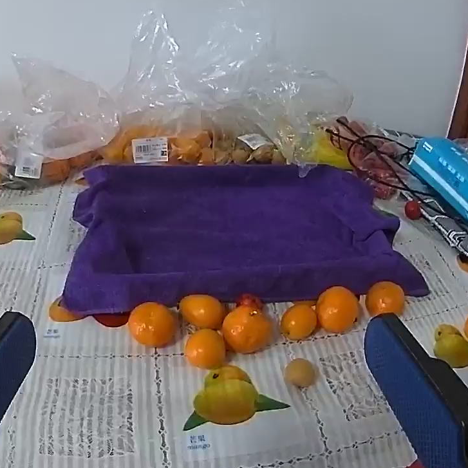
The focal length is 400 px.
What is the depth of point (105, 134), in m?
0.469
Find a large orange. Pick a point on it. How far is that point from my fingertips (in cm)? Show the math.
Where the fingertips would meet: at (200, 305), depth ≈ 13.1 cm
Large orange: at (245, 326), depth ≈ 32.4 cm
Ahead = object depth - fingertip depth = 32.4 - 13.1 = 19.3 cm
Right of the fingertips ≈ 3.8 cm
Down from the fingertips ≈ 7.0 cm
Total distance = √(ahead² + right² + down²) = √(19.3² + 3.8² + 7.0²) = 20.9 cm
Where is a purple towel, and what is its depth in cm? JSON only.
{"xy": [273, 233], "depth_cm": 47.6}
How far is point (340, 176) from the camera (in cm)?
53.4
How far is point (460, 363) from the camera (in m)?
0.311
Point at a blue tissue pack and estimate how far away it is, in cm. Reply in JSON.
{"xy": [445, 166], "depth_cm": 51.8}
